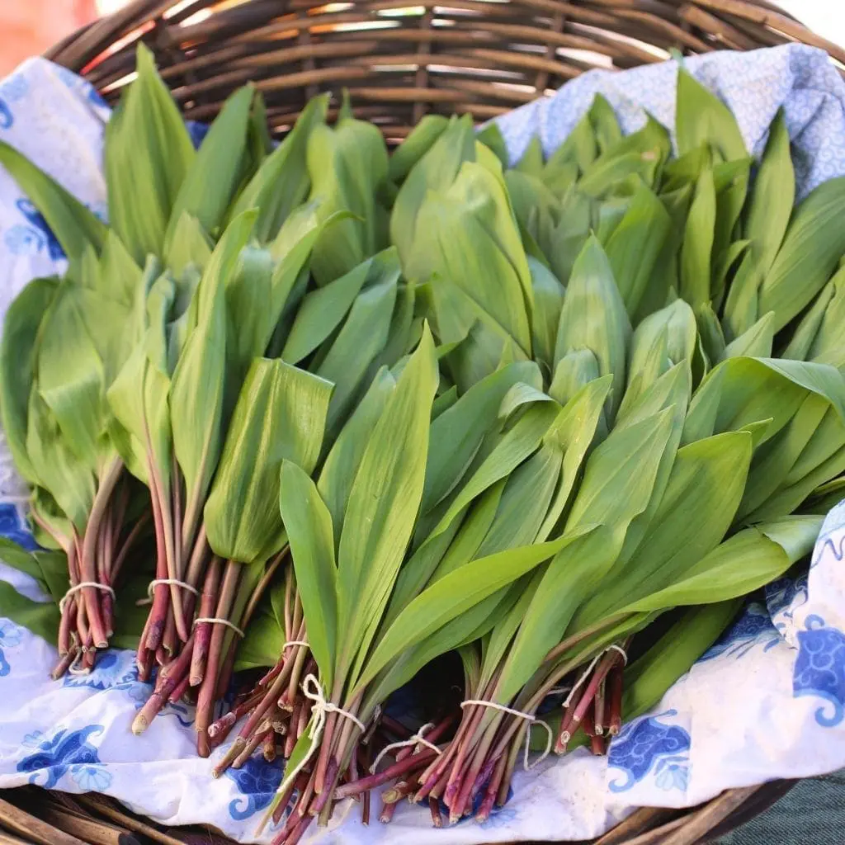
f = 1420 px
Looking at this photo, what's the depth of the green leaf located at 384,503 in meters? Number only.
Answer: 0.658
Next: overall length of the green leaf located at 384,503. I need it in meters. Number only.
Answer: 0.165
